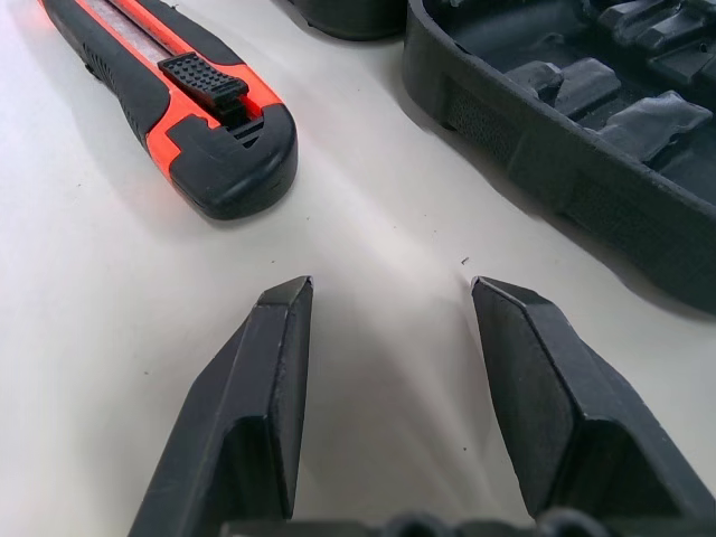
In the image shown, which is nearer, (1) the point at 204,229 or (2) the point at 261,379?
(2) the point at 261,379

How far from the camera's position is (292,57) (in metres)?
0.157

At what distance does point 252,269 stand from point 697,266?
10.3cm

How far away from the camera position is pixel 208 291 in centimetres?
11.3

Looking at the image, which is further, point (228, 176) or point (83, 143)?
point (83, 143)

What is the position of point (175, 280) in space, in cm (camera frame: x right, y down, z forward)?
(-4.7, 0.3, 11.4)

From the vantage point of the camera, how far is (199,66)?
0.126m

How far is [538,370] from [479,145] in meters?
0.075

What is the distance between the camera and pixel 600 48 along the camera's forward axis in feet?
0.518

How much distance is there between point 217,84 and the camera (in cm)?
11.9

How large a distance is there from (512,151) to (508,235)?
23 mm

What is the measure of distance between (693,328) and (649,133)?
0.170ft

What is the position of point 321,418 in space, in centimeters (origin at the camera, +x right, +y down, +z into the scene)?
(-0.7, 3.0, 8.9)

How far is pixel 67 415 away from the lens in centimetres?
9.4

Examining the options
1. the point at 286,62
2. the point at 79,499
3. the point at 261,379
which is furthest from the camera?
the point at 286,62

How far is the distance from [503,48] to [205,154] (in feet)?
0.366

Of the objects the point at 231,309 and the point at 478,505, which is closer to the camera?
the point at 478,505

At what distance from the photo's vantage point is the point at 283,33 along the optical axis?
16.6cm

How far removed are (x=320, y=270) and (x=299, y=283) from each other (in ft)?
0.051

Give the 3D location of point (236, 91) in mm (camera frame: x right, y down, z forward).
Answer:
(-33, -48, 118)

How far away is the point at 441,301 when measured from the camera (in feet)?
0.373

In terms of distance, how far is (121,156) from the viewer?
0.445ft

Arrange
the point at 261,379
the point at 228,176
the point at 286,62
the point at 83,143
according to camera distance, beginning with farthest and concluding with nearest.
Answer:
the point at 286,62
the point at 83,143
the point at 228,176
the point at 261,379
